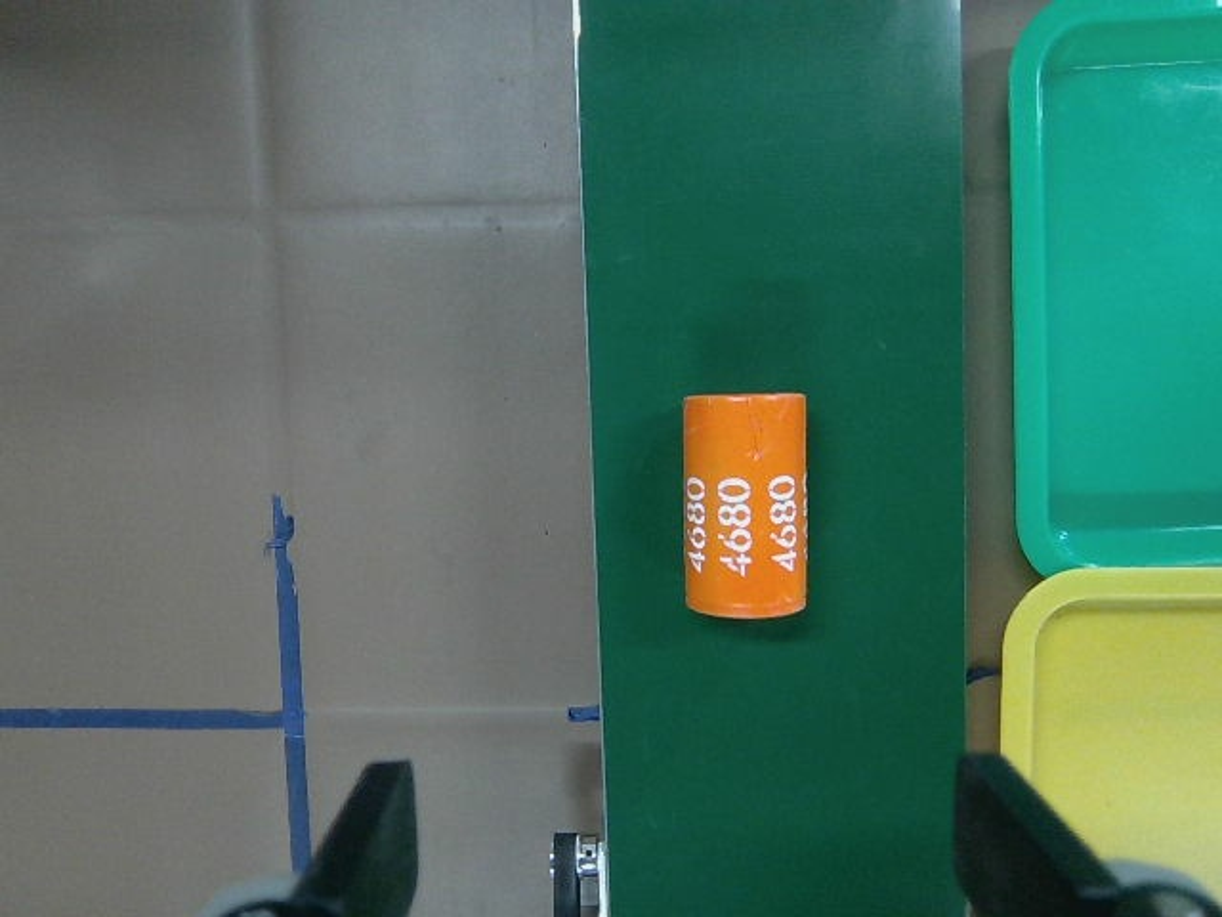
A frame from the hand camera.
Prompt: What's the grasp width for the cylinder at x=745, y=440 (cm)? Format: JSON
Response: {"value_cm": 5}

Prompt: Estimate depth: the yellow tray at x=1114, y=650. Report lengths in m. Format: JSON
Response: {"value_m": 0.42}

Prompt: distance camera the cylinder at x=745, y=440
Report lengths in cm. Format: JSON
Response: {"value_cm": 32}

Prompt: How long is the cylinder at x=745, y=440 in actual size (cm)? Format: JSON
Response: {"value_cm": 8}

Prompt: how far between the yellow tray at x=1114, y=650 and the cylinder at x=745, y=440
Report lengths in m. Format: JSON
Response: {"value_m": 0.24}

